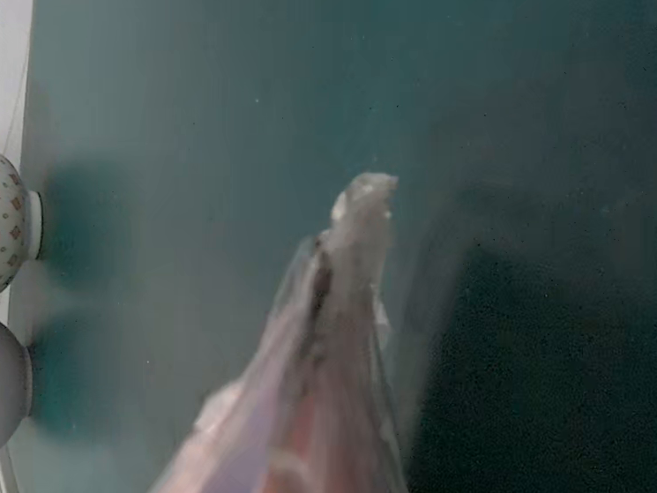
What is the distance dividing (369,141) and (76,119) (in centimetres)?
26.3

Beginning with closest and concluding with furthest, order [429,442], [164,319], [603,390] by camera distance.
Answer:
1. [603,390]
2. [429,442]
3. [164,319]

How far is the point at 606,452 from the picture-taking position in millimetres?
100

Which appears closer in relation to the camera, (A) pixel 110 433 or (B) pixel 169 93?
(B) pixel 169 93

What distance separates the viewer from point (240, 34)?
194 mm

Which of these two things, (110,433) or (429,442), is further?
(110,433)

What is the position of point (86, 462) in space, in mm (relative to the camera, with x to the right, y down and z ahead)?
(-134, 111, 312)

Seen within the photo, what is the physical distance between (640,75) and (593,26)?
0.47 inches

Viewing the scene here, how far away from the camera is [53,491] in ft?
1.203

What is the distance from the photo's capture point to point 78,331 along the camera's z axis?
329 mm

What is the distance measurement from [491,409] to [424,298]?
1.00 inches

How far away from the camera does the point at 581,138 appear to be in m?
0.106

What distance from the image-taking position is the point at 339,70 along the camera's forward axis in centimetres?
15.5

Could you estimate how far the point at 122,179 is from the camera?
0.278 meters

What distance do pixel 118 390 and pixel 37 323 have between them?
18.0 cm

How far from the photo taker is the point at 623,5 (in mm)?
101

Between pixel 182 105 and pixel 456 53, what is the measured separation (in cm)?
13.1

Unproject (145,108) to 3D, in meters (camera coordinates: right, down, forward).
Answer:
(-0.082, -0.057, 0.258)

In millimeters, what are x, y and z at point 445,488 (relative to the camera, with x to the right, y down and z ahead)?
(23, 46, 124)

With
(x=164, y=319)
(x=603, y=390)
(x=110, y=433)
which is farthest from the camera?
(x=110, y=433)

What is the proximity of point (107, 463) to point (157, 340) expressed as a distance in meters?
0.090

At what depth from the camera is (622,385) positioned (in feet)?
0.325
